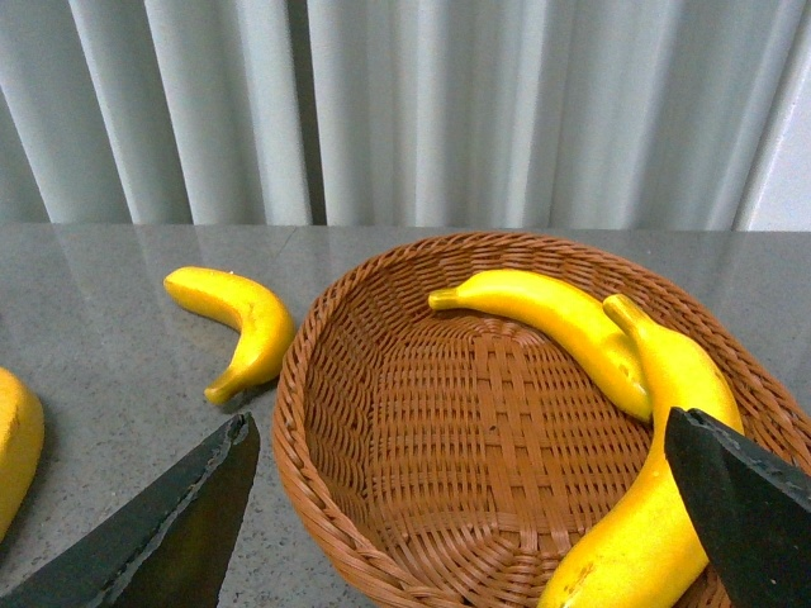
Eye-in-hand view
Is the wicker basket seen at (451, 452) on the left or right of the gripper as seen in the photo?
right
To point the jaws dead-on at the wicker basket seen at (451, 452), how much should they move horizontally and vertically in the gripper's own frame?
1.7 cm right, 14.6 cm down
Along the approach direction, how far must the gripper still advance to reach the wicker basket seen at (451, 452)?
13.4 cm
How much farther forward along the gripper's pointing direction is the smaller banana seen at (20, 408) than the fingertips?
14.5 cm
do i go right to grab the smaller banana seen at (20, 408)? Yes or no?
no
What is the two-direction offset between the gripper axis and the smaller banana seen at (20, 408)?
23.1 cm left, 12.4 cm down
